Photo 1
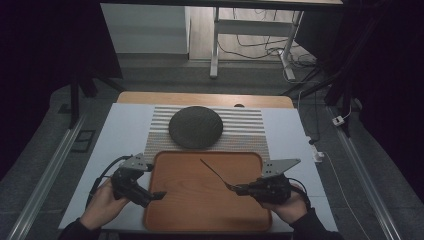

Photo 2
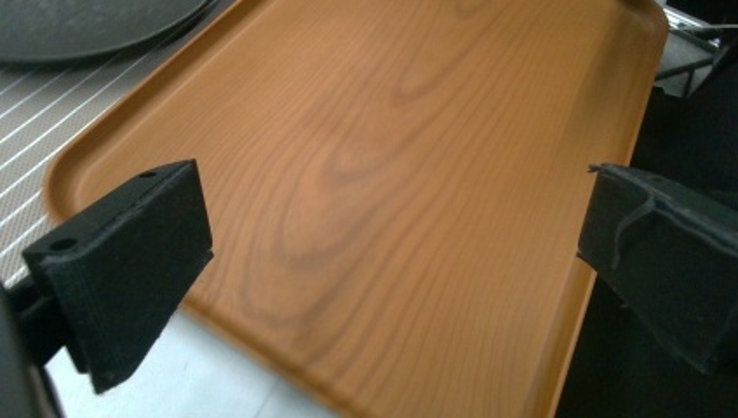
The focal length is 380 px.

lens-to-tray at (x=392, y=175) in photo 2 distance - 217 mm
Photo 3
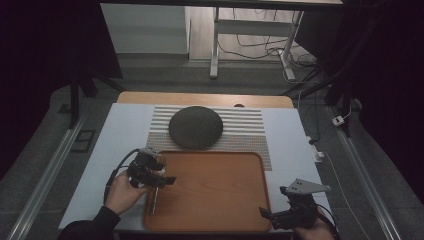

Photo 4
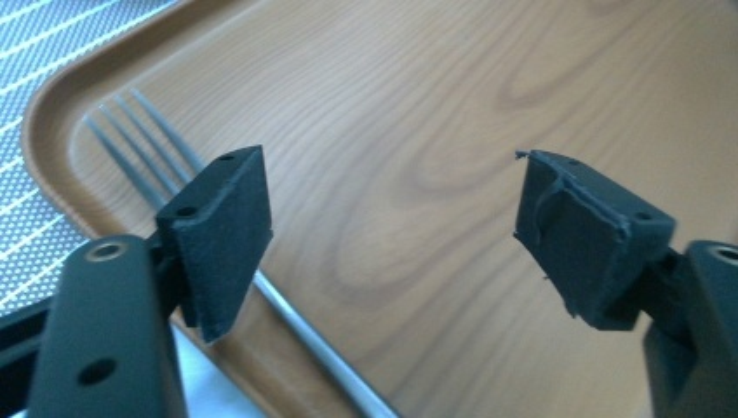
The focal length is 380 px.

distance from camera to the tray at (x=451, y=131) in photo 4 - 176 mm
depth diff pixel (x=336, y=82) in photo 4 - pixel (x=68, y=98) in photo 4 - 33 mm
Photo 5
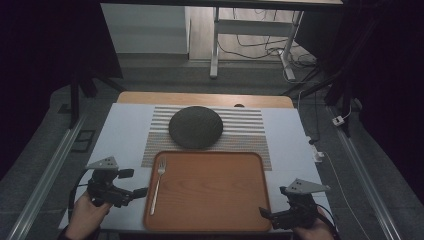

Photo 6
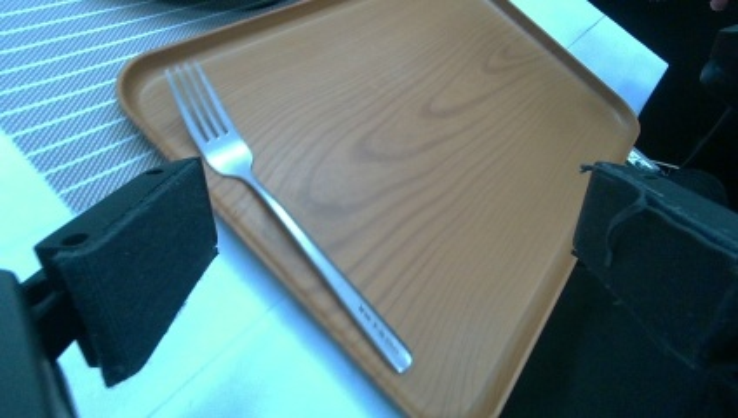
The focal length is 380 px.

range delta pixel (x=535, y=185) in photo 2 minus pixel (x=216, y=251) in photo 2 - 41 mm
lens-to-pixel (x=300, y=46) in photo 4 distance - 168 mm
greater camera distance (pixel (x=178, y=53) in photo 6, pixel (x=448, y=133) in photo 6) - pixel (x=448, y=133) in photo 6
